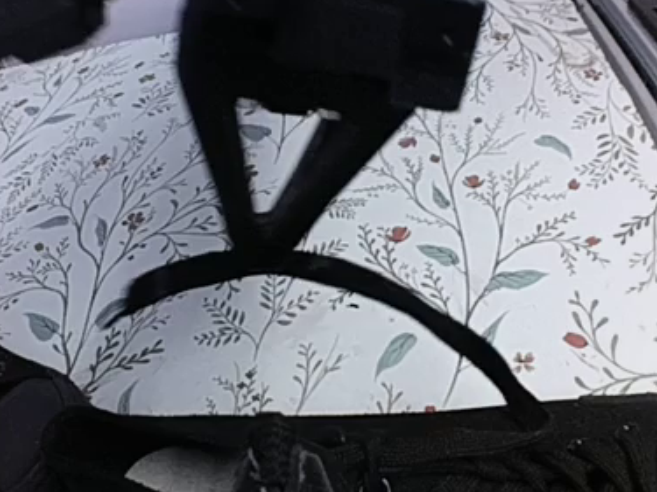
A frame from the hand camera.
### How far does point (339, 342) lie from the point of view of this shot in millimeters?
267 mm.

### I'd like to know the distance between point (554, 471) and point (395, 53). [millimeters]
121 mm.

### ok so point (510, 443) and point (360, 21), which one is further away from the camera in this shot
Point (510, 443).

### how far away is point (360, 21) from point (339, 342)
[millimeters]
171 mm.

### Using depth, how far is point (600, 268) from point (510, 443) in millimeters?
138 mm.

